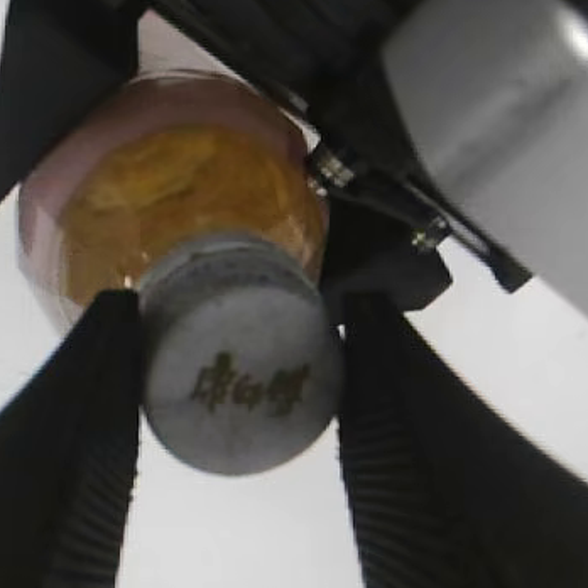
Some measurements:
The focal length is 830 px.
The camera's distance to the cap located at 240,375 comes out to 11.5 cm.
